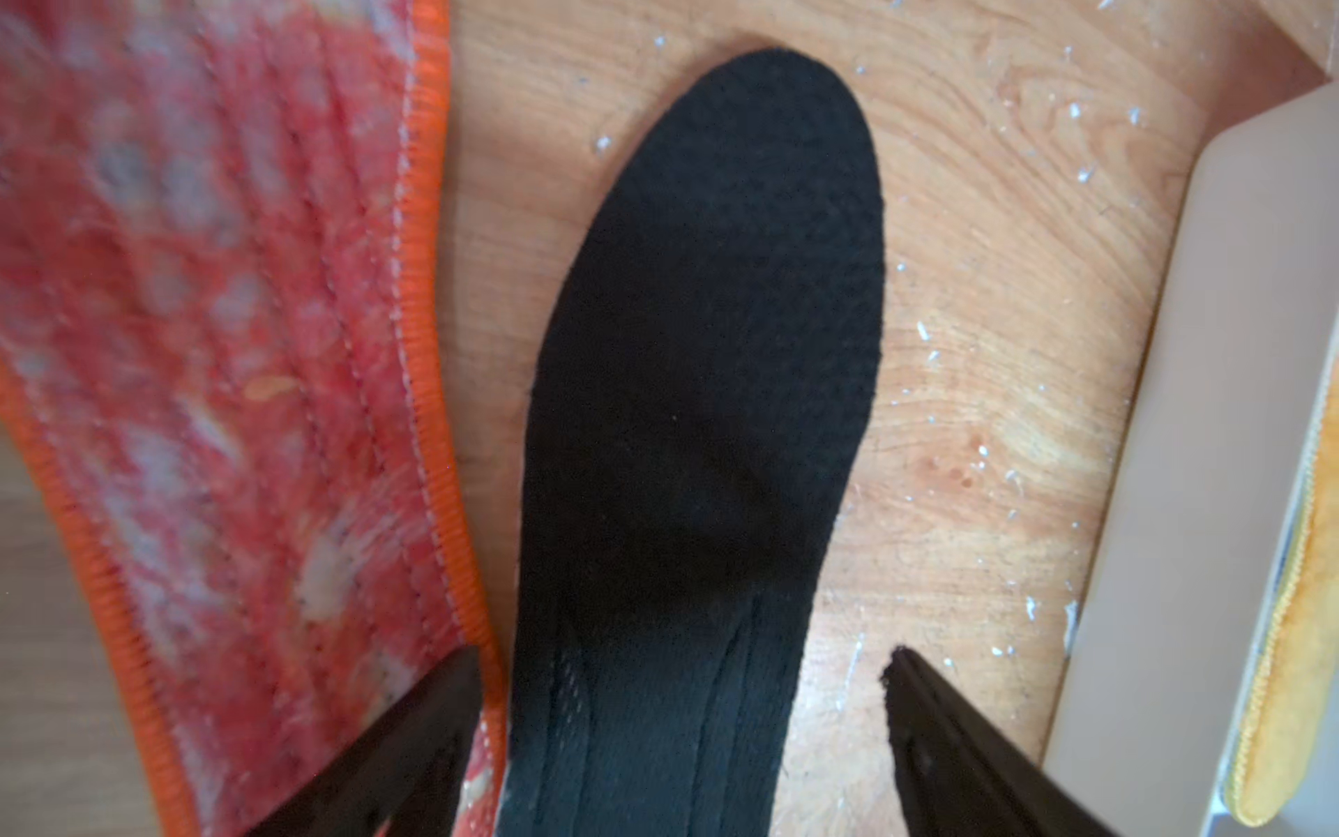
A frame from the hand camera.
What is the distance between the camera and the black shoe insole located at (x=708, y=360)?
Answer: 10.3 centimetres
